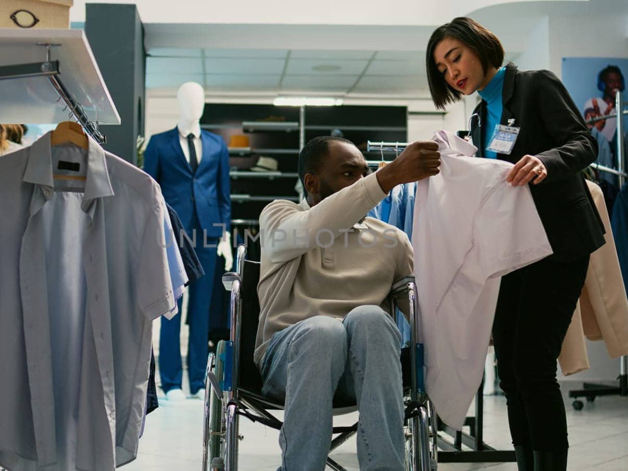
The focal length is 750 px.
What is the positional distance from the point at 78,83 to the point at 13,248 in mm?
488

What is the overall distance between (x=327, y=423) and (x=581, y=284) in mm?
858

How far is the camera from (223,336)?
6.08 metres

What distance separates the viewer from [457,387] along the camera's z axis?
206cm

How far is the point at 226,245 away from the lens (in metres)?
5.20

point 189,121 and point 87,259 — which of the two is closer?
point 87,259

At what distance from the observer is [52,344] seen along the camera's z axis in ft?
6.09

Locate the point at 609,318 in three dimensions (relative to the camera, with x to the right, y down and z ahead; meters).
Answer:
(1.04, 0.29, 2.71)

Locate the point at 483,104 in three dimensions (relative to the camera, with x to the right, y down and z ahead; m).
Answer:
(0.52, -0.40, 2.33)

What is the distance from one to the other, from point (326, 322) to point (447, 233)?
526 mm

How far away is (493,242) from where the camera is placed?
206 centimetres

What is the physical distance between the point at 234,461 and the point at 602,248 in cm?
163

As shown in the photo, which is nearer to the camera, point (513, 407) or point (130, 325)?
point (130, 325)

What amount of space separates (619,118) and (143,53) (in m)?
3.60

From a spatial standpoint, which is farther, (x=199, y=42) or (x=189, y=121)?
(x=199, y=42)

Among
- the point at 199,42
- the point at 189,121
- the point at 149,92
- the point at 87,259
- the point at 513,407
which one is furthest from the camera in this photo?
the point at 149,92

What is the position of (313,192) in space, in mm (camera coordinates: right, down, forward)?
(-3, -132, 2329)

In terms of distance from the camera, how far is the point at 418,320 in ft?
6.94

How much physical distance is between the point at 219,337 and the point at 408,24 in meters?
2.90

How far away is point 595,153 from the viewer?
2066mm

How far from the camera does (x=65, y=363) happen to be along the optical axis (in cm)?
187

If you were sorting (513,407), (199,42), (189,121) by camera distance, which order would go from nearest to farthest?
(513,407), (189,121), (199,42)

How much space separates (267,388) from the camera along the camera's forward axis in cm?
200
